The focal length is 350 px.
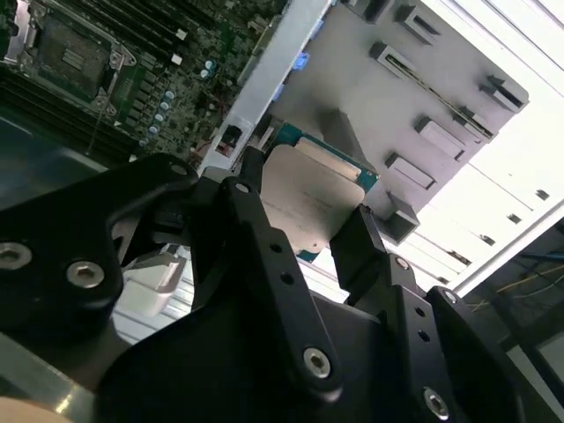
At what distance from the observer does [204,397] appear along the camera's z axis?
56 mm

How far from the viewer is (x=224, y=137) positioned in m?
0.21

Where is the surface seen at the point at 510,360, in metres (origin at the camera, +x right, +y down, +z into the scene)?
(0.062, 0.041, 0.093)

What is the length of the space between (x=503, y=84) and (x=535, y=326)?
1.49 metres

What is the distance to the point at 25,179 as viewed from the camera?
1.022 feet

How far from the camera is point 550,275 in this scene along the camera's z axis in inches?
56.98

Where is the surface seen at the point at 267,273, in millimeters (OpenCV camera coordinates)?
(-3, 14, 76)

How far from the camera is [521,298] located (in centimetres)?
151.9

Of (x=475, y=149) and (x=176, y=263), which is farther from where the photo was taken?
(x=475, y=149)

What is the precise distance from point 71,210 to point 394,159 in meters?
0.35

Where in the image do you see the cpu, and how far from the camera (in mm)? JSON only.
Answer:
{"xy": [311, 196], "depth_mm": 141}

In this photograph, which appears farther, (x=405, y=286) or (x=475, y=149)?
(x=475, y=149)

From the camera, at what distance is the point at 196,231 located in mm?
107

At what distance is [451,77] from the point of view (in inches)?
13.26

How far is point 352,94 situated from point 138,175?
0.30m

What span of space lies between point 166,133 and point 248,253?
12.35 inches

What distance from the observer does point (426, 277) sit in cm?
47.3

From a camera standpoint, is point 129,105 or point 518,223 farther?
point 518,223
